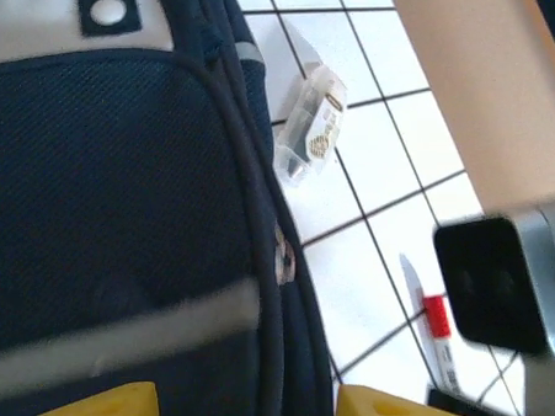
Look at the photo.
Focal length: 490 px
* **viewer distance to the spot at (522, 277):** 13.3 cm.
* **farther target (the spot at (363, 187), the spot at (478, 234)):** The spot at (363, 187).
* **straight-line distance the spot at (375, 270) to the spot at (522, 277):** 29.7 cm.
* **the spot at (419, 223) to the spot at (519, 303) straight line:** 35.7 cm.
